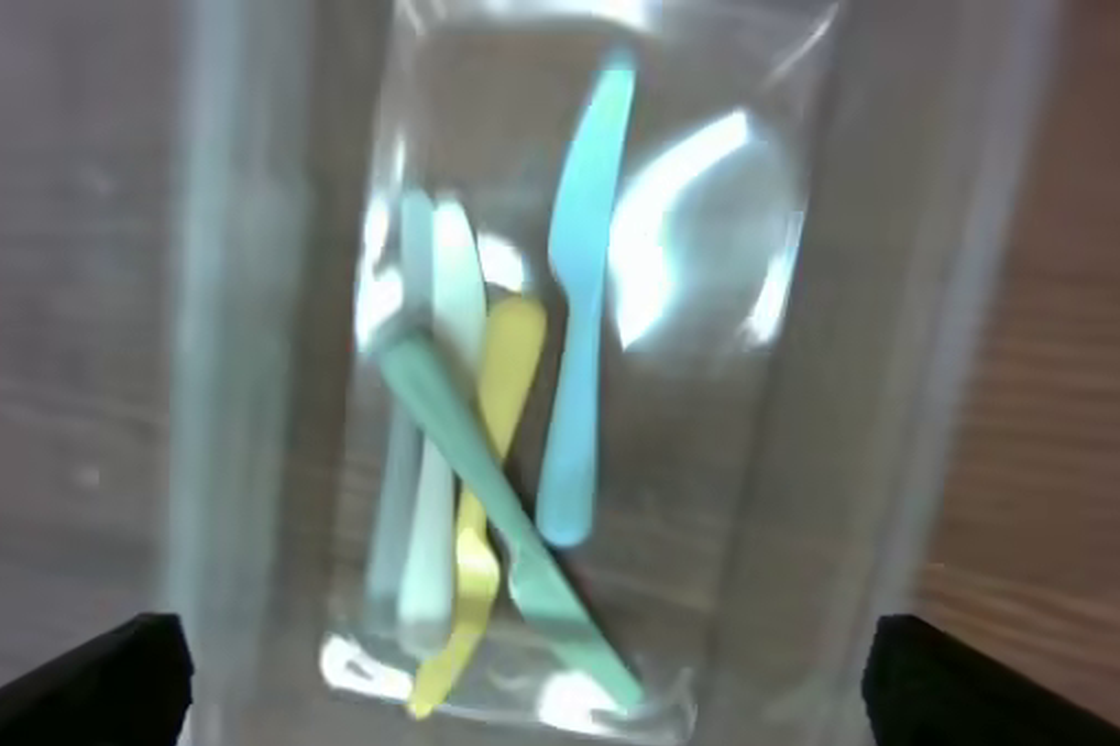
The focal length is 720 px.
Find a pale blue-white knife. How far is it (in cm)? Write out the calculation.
Location: (582, 210)
Opposite edges: (554, 543), (601, 68)
Apparent size = √((601 - 554)² + (543 - 68)²) = 477 px
True size ≈ 17.5 cm
Distance = focal length × true size / apparent size = 720 × 17.5 / 477 = 26.4 cm
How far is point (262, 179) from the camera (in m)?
0.266
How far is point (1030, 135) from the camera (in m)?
0.245
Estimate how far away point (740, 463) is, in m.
0.273
